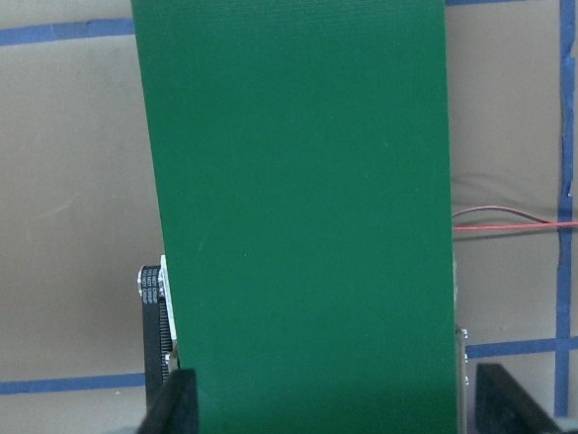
- Find the depth of the spot at pixel column 60, row 394. Report lengths in cm. No need to be exact.
- From where the picture was taken, the spot at pixel column 60, row 394 is about 34 cm away.
- Find the depth of the spot at pixel column 563, row 363. Report lengths in cm. No need to be exact.
- From where the picture was taken, the spot at pixel column 563, row 363 is about 32 cm away.
- Find the depth of the spot at pixel column 562, row 421. Report lengths in cm. No need to be exact.
- From where the picture was taken, the spot at pixel column 562, row 421 is about 33 cm away.
- Find the depth of the spot at pixel column 228, row 218. Report lengths in cm. No need to be exact.
- From where the picture was taken, the spot at pixel column 228, row 218 is about 24 cm away.
